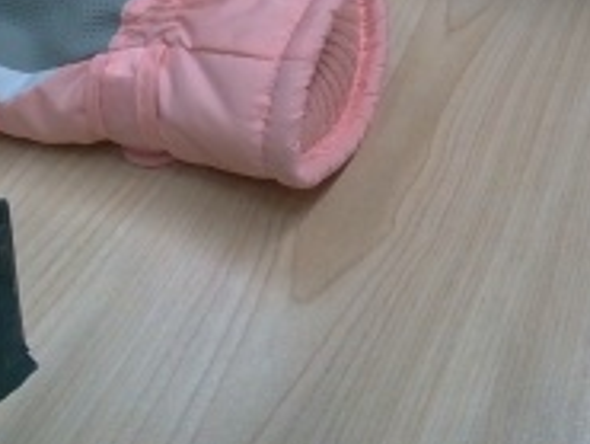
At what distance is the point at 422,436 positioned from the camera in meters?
0.141

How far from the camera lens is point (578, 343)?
15.5cm

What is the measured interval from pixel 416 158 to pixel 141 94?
0.079m

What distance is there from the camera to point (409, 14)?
256 mm

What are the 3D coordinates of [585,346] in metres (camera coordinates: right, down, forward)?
(0.064, 0.027, 0.154)

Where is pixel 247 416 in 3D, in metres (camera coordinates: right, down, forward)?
(-0.010, 0.041, 0.145)

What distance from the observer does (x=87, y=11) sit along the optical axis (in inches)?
7.62

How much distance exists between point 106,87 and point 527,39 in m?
0.144

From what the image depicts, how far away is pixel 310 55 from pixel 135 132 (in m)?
0.055

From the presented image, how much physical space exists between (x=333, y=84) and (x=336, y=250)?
4.7 cm

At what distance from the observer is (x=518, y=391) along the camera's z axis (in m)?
0.147

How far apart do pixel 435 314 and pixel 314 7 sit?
8.2 cm

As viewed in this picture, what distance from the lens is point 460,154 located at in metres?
0.200

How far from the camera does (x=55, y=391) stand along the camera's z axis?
15.1 cm

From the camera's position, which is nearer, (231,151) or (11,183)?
(231,151)

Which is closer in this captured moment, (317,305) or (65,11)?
(317,305)

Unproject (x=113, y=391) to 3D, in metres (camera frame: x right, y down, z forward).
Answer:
(-0.040, 0.037, 0.150)

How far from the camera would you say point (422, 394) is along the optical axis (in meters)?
0.147

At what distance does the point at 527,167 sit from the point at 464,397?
0.077 meters

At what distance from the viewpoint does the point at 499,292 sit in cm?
16.5

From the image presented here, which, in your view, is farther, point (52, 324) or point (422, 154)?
point (422, 154)
